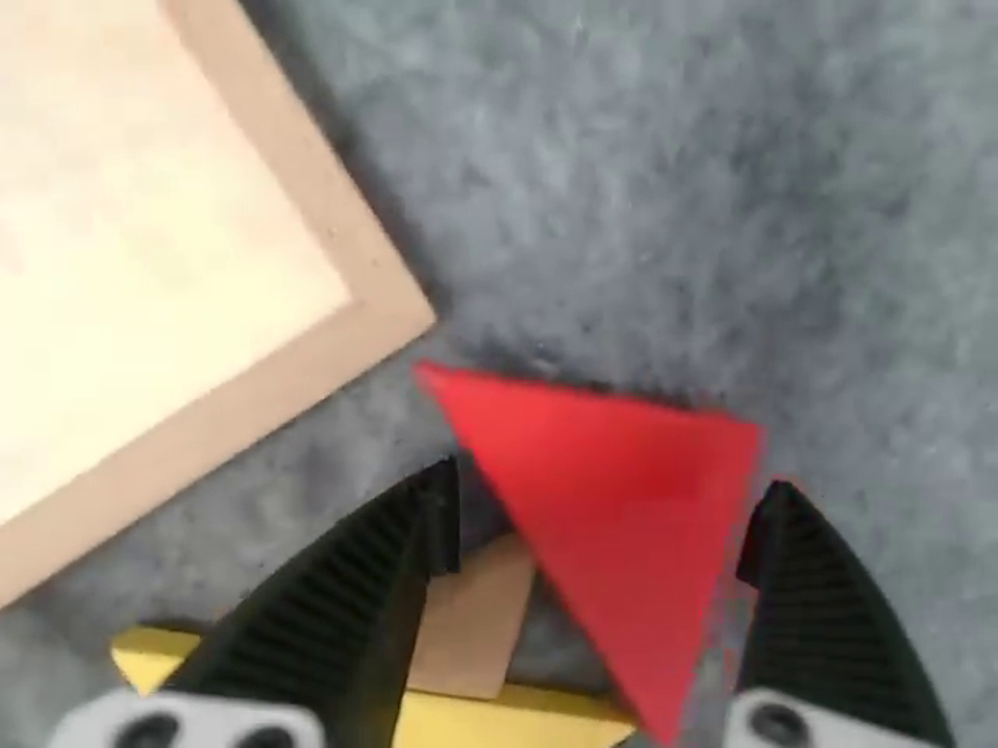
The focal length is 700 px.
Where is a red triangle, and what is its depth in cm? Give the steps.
Location: (621, 490)
Endpoints: (538, 559), (744, 424)
Size in pixels = √((744 - 538)² + (559 - 424)²) = 246 px
Real size ≈ 4.6 cm
Depth = focal length × real size / size in pixels = 700 × 4.6 / 246 = 13.1 cm
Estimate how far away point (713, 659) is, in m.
0.148
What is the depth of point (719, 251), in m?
0.134
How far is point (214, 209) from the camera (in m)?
0.110
